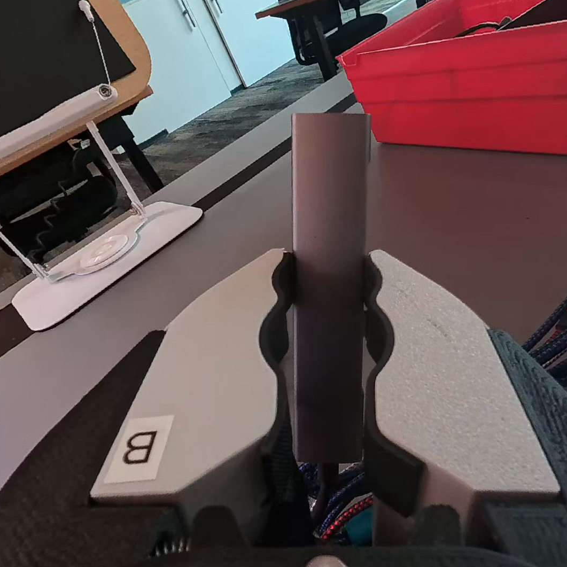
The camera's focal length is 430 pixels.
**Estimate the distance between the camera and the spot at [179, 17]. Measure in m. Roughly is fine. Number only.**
4.63

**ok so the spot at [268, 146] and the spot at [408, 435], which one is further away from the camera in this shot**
spot at [268, 146]

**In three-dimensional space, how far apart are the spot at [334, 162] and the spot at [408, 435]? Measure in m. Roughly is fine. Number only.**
0.08

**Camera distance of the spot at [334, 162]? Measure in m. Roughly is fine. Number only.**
0.12

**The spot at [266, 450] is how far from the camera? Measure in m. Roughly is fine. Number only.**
0.08

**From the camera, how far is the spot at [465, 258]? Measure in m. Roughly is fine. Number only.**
0.29

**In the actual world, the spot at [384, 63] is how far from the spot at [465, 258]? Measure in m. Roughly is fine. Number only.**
0.23

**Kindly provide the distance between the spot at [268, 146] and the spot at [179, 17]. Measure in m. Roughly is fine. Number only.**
4.81

